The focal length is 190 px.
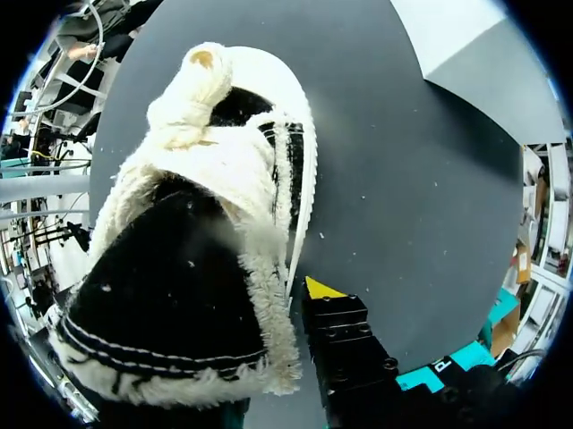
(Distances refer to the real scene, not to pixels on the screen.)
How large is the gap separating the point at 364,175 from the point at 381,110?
0.060 m

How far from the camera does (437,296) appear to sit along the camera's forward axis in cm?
14.7

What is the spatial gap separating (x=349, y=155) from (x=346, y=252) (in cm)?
7.4

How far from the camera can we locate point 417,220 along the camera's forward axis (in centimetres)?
13.7

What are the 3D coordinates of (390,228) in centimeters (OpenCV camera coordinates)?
(8.3, 1.3, 13.9)

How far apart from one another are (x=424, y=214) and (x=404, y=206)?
0.086ft

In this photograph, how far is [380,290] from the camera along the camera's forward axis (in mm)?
146

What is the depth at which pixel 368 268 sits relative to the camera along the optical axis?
143 millimetres

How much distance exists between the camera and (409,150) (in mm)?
130

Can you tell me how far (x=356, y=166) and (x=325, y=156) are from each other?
0.082ft

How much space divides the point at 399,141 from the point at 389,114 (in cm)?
2.4

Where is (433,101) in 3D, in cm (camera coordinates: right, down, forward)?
(14.4, -11.1, 12.1)

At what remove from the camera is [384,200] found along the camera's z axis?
0.446 feet

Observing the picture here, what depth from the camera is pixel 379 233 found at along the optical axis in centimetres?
13.9

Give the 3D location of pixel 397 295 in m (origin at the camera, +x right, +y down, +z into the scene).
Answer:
(0.103, 0.079, 0.147)

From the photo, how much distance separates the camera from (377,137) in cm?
12.9

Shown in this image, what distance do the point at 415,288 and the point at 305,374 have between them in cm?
15.6

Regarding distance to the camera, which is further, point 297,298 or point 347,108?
point 297,298

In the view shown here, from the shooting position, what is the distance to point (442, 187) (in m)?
0.133
